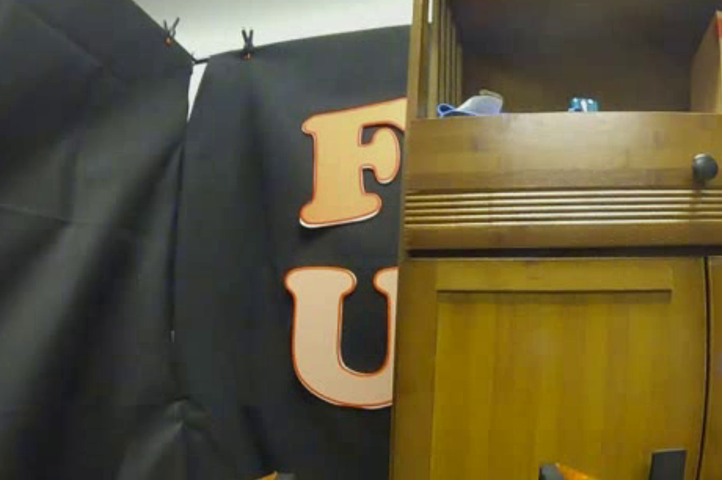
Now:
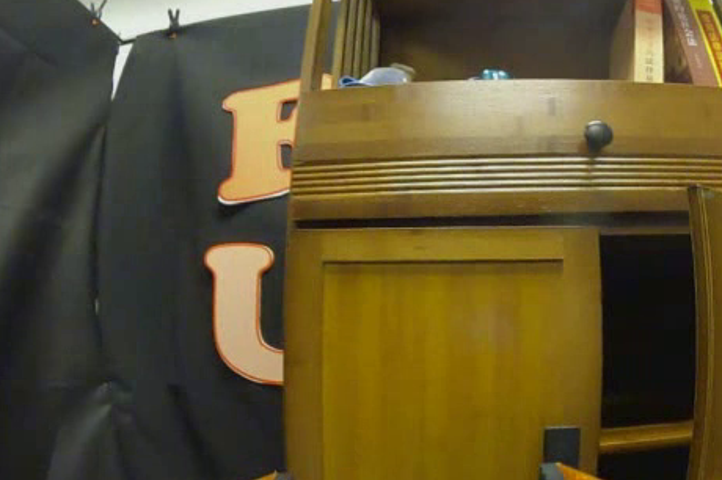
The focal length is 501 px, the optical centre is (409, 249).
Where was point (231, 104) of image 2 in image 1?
[310, 127]
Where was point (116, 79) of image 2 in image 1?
[192, 98]
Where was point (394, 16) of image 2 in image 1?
[476, 41]
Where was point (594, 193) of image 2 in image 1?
[697, 225]
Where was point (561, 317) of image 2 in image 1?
[668, 346]
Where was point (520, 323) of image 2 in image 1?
[629, 352]
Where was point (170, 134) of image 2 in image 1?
[247, 155]
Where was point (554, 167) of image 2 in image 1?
[661, 199]
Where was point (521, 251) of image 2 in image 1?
[632, 282]
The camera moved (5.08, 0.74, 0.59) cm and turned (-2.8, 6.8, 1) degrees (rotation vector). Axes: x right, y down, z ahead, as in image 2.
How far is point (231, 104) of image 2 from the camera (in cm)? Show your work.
In image 1: (310, 127)
Lens distortion: too large to triangulate
Depth ≈ 109.4 cm
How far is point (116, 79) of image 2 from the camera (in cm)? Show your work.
In image 1: (192, 98)
Lens distortion: too large to triangulate
Depth ≈ 109.3 cm
